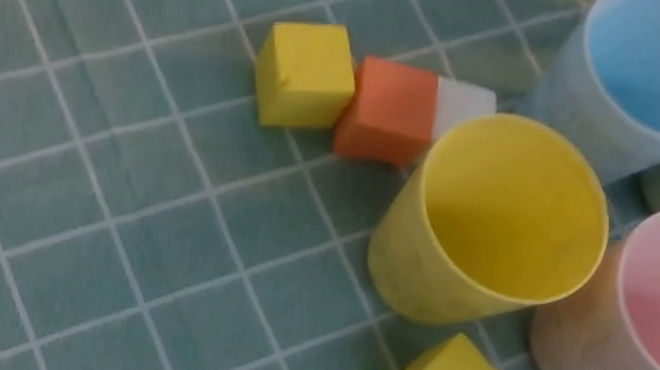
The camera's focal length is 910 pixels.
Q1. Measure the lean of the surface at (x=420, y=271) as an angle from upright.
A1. roughly 8°

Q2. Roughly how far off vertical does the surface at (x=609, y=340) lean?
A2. roughly 6°

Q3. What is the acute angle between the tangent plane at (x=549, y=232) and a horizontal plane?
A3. roughly 80°

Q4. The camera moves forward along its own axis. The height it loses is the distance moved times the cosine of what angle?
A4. roughly 31°

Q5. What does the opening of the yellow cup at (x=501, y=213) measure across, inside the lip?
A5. roughly 7 cm

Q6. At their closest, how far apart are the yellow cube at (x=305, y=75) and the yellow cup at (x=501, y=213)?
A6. roughly 5 cm

